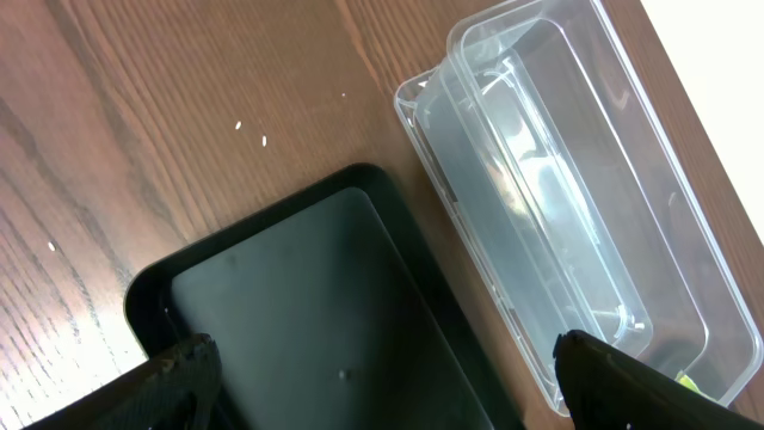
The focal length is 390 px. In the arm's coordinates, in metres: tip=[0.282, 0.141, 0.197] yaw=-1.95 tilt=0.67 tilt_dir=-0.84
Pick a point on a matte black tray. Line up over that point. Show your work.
Matte black tray: pixel (312, 287)
Going straight down, the gripper lands at: (292, 295)
Offset right in the image ~ 0.015 m
Offset up in the image ~ 0.006 m
Image right, in the arm's axes = (cos(yaw), sin(yaw)) = (cos(-1.95), sin(-1.95)) = (-0.370, -0.929)
Image up, in the arm's axes = (-sin(yaw), cos(yaw)) = (0.929, -0.370)
Move = offset right * image right + offset up * image up = 0.015 * (-0.370, -0.929) + 0.006 * (0.929, -0.370) = (0.000, -0.016) m
New position = tip + move = (0.282, 0.141) + (0.000, -0.016) = (0.282, 0.125) m
Length of the move = sqrt(0.000**2 + (-0.016)**2) = 0.016 m
Lined up to begin with (within 0.02 m)? 0.016 < 0.02, so yes
